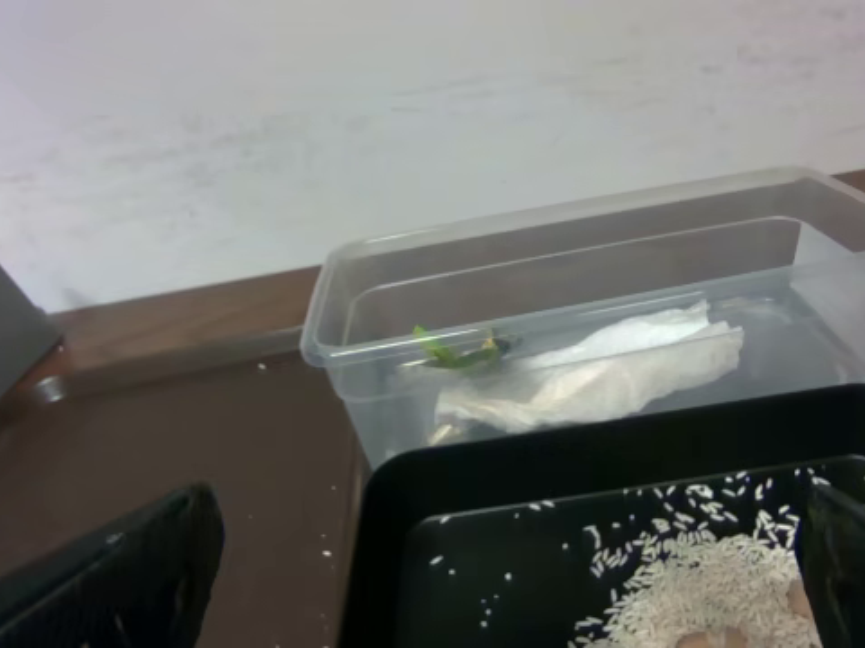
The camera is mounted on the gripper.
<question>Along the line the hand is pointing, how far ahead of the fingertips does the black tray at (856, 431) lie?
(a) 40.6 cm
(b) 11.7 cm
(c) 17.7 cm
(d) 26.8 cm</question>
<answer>(c)</answer>
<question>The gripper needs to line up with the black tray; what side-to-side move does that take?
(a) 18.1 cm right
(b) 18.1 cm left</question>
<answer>(a)</answer>
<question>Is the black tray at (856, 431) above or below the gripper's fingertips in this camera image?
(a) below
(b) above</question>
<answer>(b)</answer>
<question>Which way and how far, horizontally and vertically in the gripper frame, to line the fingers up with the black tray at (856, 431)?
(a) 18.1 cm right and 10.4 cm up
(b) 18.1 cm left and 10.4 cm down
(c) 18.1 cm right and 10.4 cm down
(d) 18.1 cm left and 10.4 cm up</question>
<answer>(c)</answer>
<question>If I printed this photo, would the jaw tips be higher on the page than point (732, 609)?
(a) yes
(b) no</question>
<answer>(a)</answer>
